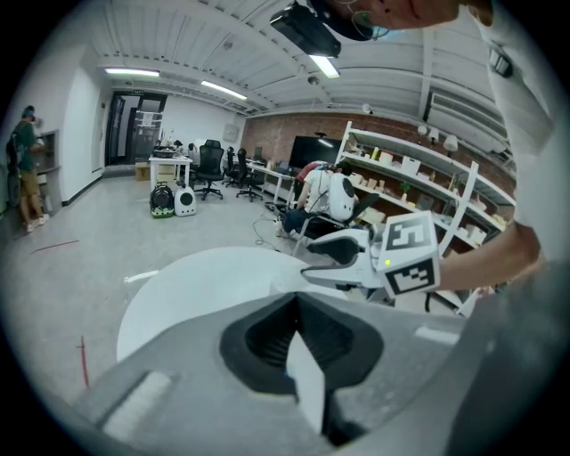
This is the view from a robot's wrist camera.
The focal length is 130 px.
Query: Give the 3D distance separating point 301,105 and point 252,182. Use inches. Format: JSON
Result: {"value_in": 96}
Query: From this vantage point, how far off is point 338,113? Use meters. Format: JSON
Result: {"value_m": 2.32}
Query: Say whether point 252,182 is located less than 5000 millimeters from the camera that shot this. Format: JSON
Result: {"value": true}
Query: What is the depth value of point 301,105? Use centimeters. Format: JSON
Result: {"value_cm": 281}
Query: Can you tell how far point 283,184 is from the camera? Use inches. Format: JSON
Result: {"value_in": 141}
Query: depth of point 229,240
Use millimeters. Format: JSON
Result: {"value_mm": 1479}
